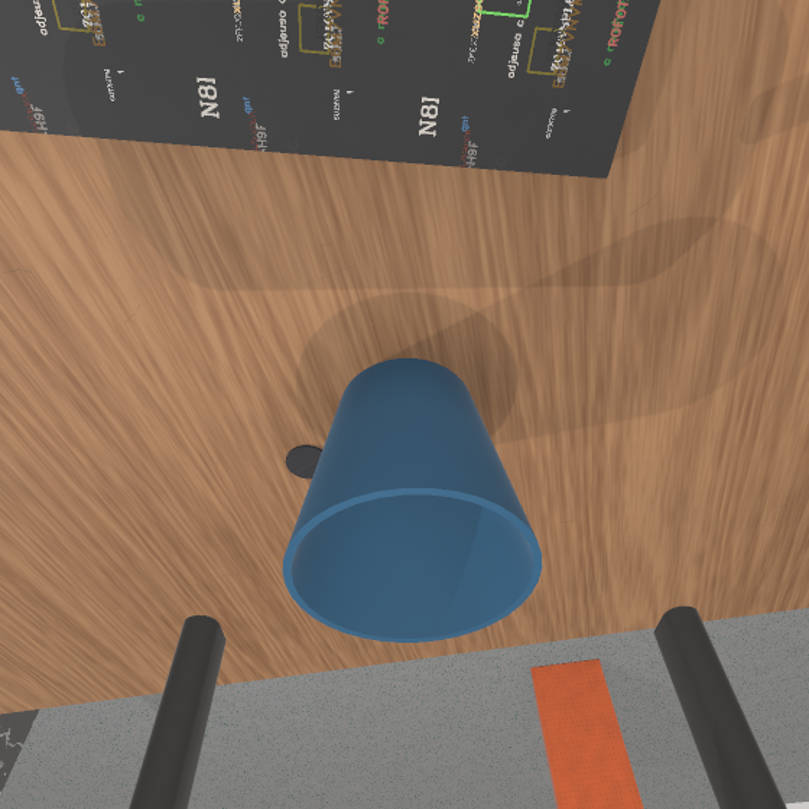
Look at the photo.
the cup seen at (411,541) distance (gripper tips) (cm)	12.3
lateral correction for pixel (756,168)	right
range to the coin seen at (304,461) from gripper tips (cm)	16.5
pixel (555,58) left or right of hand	right
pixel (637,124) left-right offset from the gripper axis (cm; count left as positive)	-7.3
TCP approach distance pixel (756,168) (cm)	13.8
